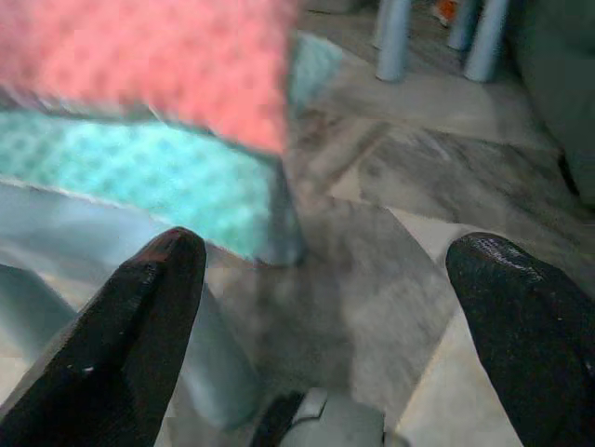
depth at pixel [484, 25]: 0.986 m.
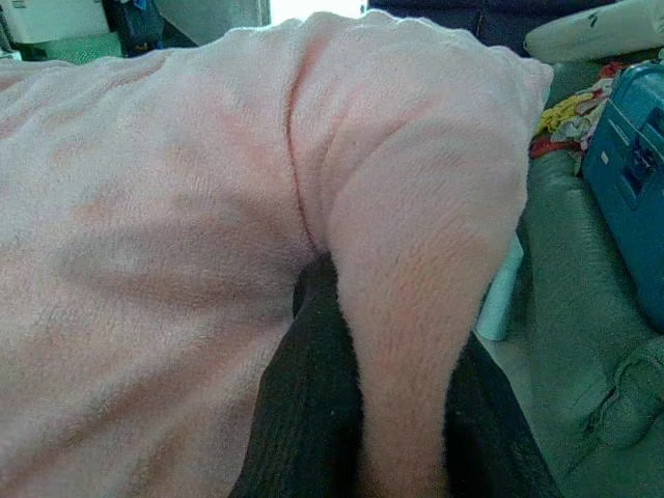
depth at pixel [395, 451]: 0.058 m.
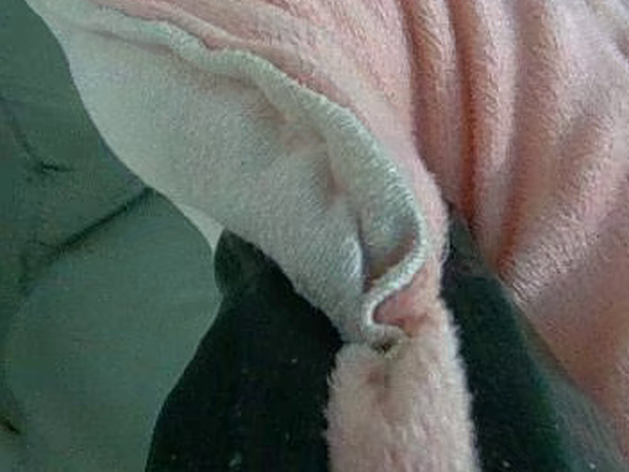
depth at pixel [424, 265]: 0.065 m.
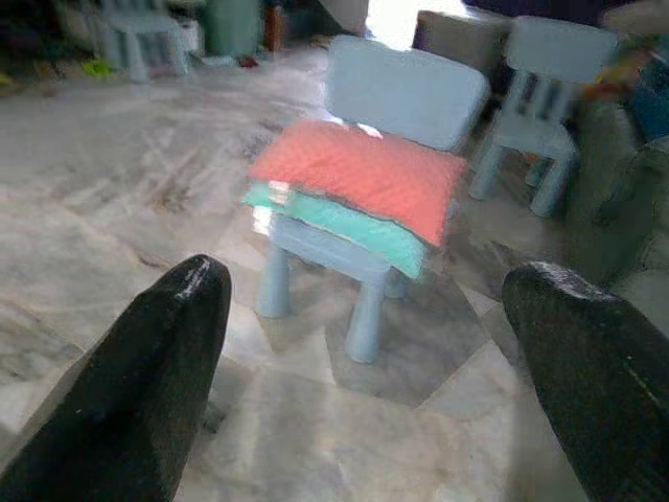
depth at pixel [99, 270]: 1.188 m.
